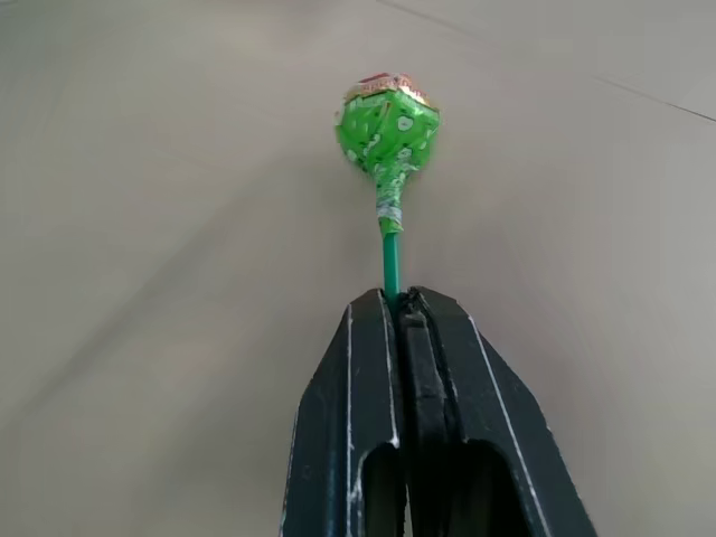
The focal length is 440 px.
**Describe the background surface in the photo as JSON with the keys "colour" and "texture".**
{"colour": "light beige-grey", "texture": "smooth"}

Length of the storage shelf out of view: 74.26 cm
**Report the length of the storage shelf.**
The storage shelf is 74.26 cm long.

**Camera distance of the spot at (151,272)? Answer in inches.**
Measured from the camera, the spot at (151,272) is 4 inches away.

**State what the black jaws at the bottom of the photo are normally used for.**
Gripping and holding objects

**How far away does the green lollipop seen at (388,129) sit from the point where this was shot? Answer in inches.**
The depth at the green lollipop seen at (388,129) is 4 inches.

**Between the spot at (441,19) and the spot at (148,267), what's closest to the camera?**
Comparing how far the spot at (441,19) and the spot at (148,267) are from the camera, the nearer is the spot at (148,267).

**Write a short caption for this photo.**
Gripper holding a wrapped lollipop

